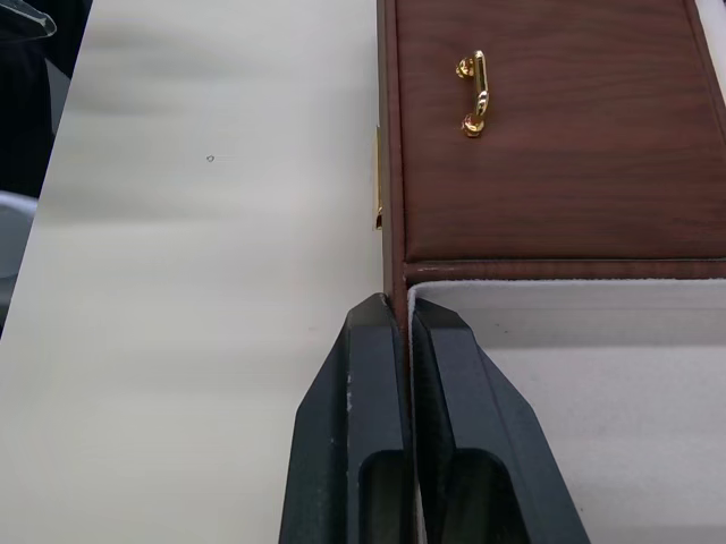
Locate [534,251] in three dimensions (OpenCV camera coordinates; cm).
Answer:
(3.6, -0.5, 9.2)

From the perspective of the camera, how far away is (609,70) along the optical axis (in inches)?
4.40

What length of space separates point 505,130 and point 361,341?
2.47 inches

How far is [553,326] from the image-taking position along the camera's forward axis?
0.109m

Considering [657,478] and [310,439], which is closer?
[310,439]

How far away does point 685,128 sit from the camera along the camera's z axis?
0.108m

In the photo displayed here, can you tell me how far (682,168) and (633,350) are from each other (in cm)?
4.7

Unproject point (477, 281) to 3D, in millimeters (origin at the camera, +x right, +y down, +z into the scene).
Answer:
(23, 2, 89)

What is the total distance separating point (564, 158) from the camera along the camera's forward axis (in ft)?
0.331

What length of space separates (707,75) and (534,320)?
0.265ft

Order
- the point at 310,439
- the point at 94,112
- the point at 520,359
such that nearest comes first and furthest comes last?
the point at 310,439 < the point at 520,359 < the point at 94,112

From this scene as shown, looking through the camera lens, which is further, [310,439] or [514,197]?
[514,197]

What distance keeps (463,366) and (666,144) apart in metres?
0.083

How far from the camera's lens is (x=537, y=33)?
0.113 metres

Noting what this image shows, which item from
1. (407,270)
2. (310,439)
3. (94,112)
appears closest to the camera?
(310,439)

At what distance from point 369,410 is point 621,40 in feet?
0.391

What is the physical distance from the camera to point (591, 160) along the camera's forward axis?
102 mm

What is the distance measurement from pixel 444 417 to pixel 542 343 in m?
0.060

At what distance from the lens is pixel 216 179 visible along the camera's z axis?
0.197m

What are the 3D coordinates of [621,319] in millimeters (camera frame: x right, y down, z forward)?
(68, 12, 114)

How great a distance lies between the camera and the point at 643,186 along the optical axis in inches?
3.94

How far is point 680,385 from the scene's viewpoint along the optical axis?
4.40 inches

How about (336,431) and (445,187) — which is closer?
(336,431)
